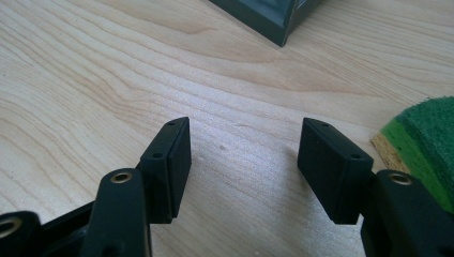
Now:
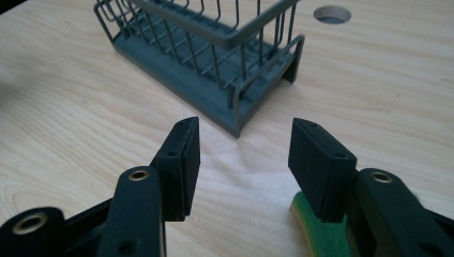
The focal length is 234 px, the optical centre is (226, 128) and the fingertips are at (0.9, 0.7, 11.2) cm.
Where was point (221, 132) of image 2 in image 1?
[257, 38]
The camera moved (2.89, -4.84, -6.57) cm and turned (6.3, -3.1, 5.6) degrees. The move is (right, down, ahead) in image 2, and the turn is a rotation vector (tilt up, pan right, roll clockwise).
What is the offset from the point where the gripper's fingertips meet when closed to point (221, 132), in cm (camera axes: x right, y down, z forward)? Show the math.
In image 1: (257, 38)
Lens distortion: small
Without the rotation = (257, 38) rotated by (-6.3, 3.1, -5.6) degrees = (261, 63)
Parallax in y = 63 − 132 = -69 px
Pixels from centre = 63 − 128 = -65 px
Depth = (focal length × move down − pixels from centre × move ahead) ÷ parallax = (234 × (-4.84) − (-65) × (-6.57)) ÷ (-69) = (-1132.56 − 427.05) ÷ (-69) = -1559.61 ÷ (-69) = 22.6 cm
Right of the camera = (x − centre x) × depth ÷ focal length = (221 − 226) × 22.6 ÷ 234 = -0.5 cm
Down from the camera = (y − centre y) × depth ÷ focal length = (132 − 128) × 22.6 ÷ 234 = 0.4 cm
Offset = (right, down, depth) − fingertips = (-0.5, 0.4, 22.6) − (0.9, 0.7, 11.2) = (-1.4, -0.3, 11.4) cm
Would closing now pinch that exact spot? no
